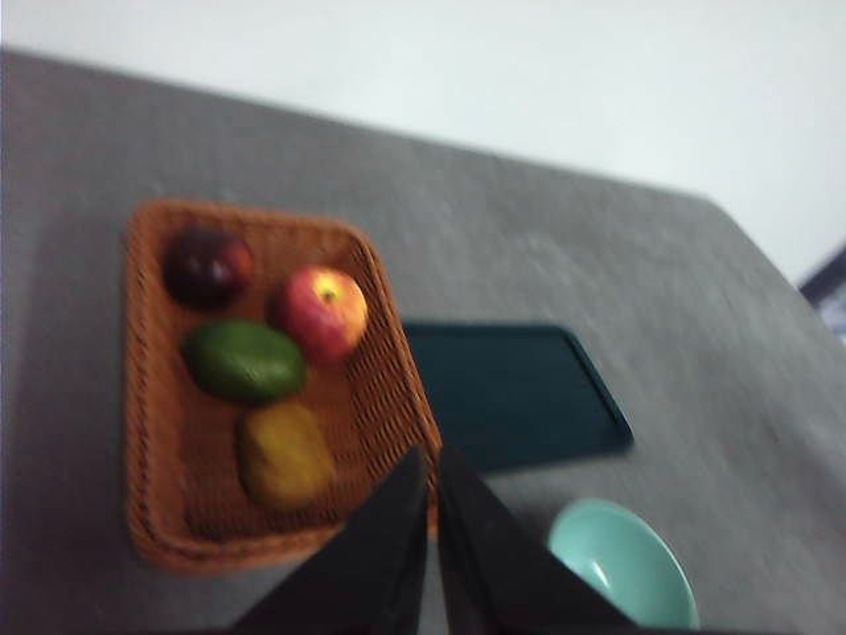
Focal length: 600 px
Input: If this photo were mirrored left to right, would the dark maroon fruit at [206, 261] end up on the right half? Format: JSON
Output: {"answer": "yes"}
Input: If the red-yellow apple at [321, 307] is the target, is a rightward correction in the camera view the wrong move? Format: JSON
Output: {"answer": "yes"}
